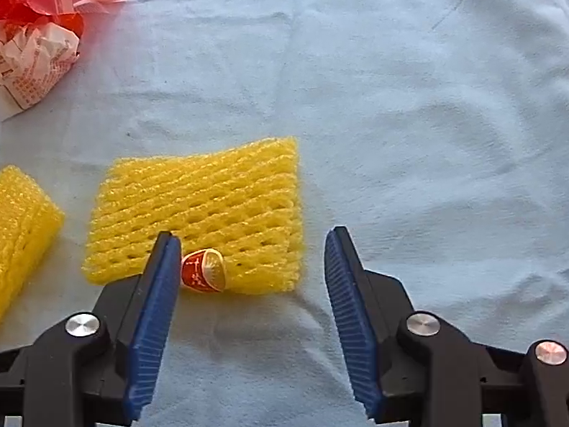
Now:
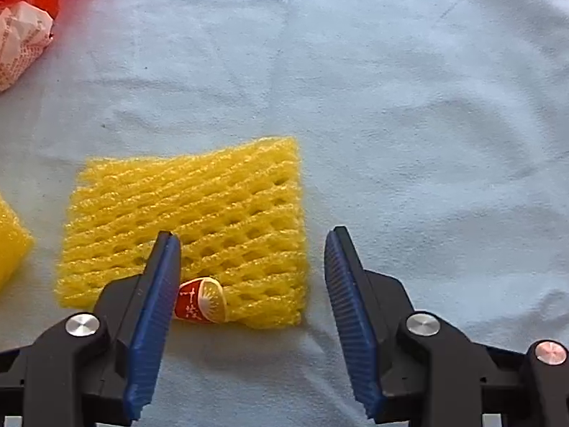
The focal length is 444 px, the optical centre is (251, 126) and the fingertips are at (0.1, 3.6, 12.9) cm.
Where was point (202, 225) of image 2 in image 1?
[209, 208]
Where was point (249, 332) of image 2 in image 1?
[253, 310]
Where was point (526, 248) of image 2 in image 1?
[505, 236]
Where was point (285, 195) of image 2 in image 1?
[283, 182]
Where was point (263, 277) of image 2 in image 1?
[258, 248]
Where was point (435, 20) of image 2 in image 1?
[426, 31]
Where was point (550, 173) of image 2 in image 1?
[530, 168]
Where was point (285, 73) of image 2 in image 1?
[290, 84]
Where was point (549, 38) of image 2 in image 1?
[533, 44]
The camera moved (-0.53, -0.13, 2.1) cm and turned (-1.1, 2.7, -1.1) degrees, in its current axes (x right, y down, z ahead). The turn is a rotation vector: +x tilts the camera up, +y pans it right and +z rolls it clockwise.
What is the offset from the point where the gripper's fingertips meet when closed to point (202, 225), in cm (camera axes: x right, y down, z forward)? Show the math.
In image 1: (209, 208)
Lens distortion: too large to triangulate
Depth by eye ≈ 13.0 cm
Right of the camera = (x − centre x) × depth / focal length = (202 − 251) × 13.0 / 444 = -1.4 cm
Down from the camera = (y − centre y) × depth / focal length = (225 − 126) × 13.0 / 444 = 2.9 cm
From the fingertips = (right, down, depth) − fingertips = (-1.4, 2.9, 13.0) − (0.1, 3.6, 12.9) = (-1.5, -0.7, 0.1) cm
Between the fingers? yes
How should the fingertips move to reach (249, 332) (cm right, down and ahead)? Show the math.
In image 1: (253, 310)
Lens distortion: too large to triangulate
Depth by eye ≈ 12.2 cm
Right of the camera ≈ -0.1 cm
Down from the camera ≈ 6.1 cm
From the fingertips = (right, down, depth) − fingertips = (-0.1, 6.1, 12.2) − (0.1, 3.6, 12.9) = (-0.2, 2.5, -0.7) cm
Between the fingers? no
